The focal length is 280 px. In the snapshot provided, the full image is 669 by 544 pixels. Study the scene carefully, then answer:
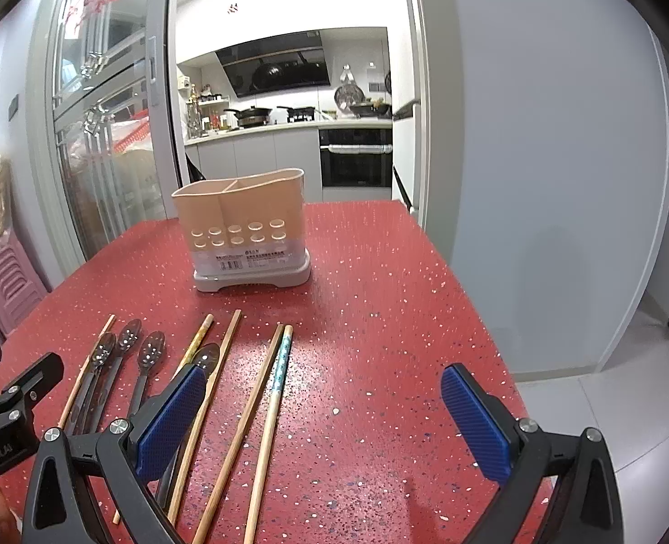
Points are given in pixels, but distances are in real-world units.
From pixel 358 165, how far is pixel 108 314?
74.84 inches

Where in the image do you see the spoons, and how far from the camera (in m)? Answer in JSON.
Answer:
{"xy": [147, 358], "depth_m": 0.217}

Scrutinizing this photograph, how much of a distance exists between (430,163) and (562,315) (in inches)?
22.92

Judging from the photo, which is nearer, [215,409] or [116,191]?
[215,409]

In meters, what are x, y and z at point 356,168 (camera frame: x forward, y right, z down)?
(1.941, 0.167, -0.753)

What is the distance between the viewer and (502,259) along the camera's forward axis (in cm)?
55.7

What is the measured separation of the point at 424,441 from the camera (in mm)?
158

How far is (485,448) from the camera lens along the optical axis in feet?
0.214

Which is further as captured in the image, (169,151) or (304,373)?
(169,151)

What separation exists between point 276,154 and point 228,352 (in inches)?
78.76

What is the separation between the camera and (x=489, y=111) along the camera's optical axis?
409 mm

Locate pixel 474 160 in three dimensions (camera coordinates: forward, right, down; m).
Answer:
(0.467, 0.275, -0.221)

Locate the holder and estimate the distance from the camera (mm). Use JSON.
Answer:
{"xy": [243, 230], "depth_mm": 300}

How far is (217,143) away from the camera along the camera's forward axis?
6.422ft

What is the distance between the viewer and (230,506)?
11.7 centimetres

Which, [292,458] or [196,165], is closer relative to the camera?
[292,458]

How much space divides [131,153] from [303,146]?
1.387 m

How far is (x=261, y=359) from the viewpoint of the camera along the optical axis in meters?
0.230

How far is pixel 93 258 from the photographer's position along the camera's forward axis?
0.478 meters
